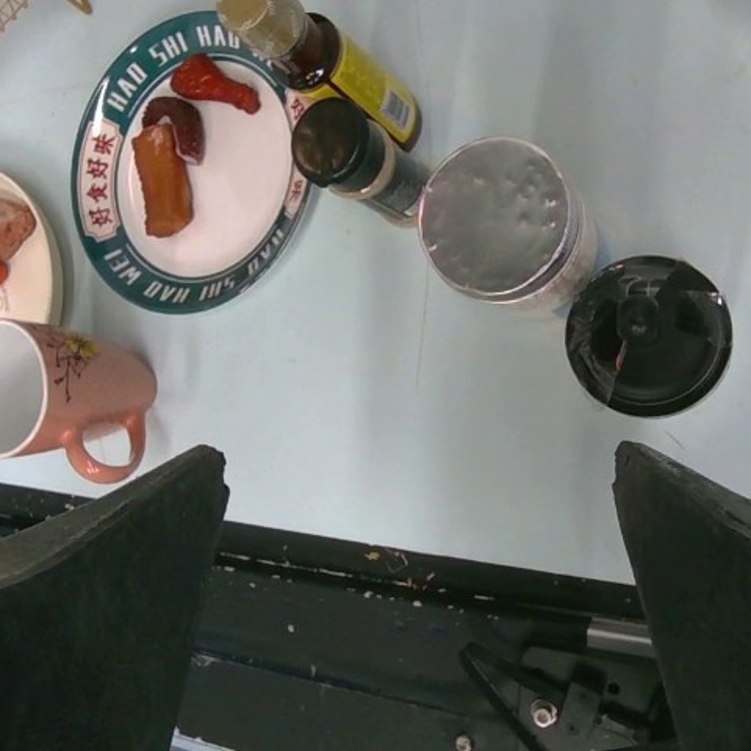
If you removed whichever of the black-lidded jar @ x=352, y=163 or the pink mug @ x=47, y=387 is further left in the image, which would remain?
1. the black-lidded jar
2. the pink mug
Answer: 1.
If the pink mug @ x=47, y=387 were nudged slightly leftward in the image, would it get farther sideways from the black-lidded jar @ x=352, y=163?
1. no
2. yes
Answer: 2.
